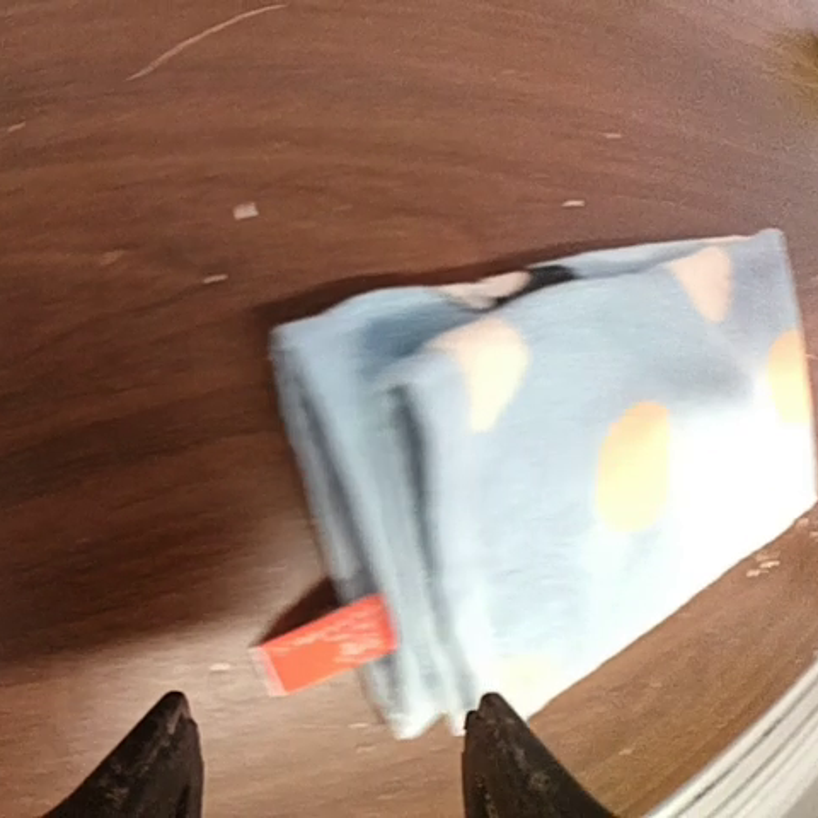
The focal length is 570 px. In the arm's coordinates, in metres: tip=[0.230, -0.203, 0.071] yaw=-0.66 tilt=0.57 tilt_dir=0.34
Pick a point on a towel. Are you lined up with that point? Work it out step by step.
Towel: pixel (568, 450)
Where the gripper would land: (259, 627)
Offset right in the image ≈ 0.086 m
Offset up in the image ≈ 0.049 m
Image right, in the arm's axes = (cos(yaw), sin(yaw)) = (cos(-0.66), sin(-0.66)) = (0.790, -0.613)
Image up, in the arm's axes = (-sin(yaw), cos(yaw)) = (0.613, 0.790)
Move = offset right × image right + offset up × image up = 0.086 × (0.790, -0.613) + 0.049 × (0.613, 0.790) = (0.098, -0.014) m
New position = tip + move = (0.230, -0.203) + (0.098, -0.014) = (0.328, -0.217) m
Length of the move = √(0.098² + (-0.014)²) = 0.099 m
Lined up (within 0.02 m)? 0.099 ≥ 0.02, so no
